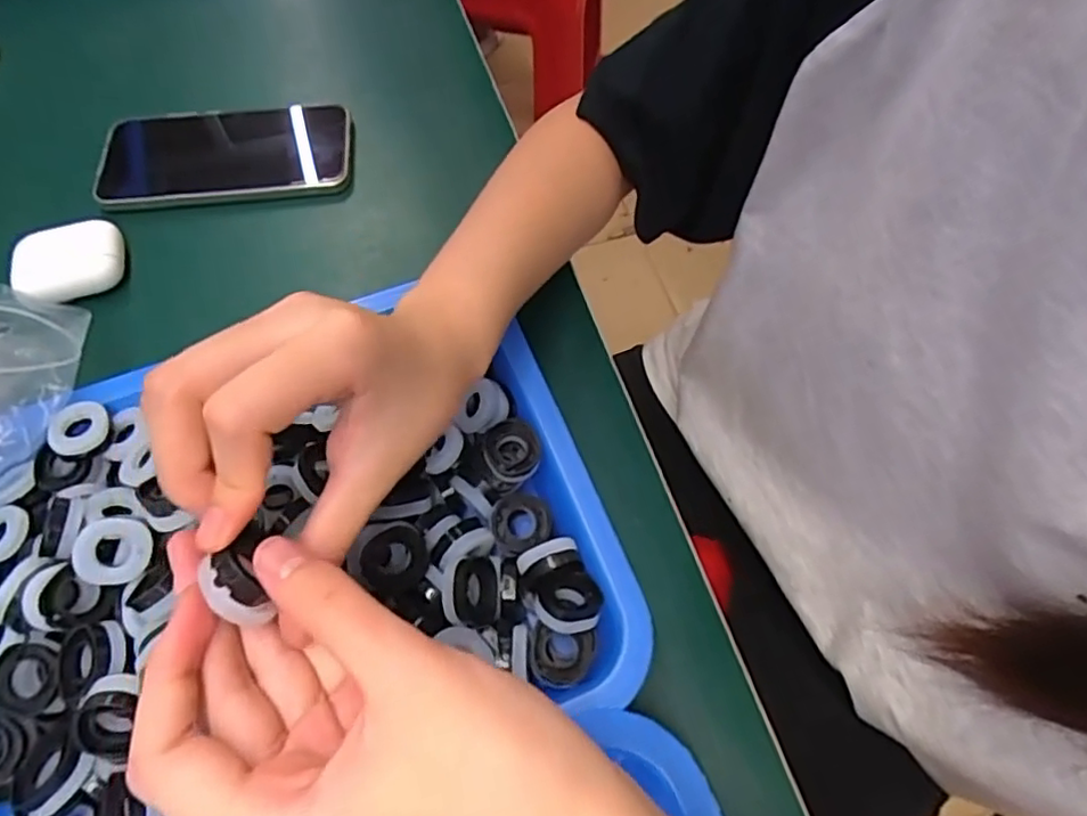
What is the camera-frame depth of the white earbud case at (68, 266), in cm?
40.0
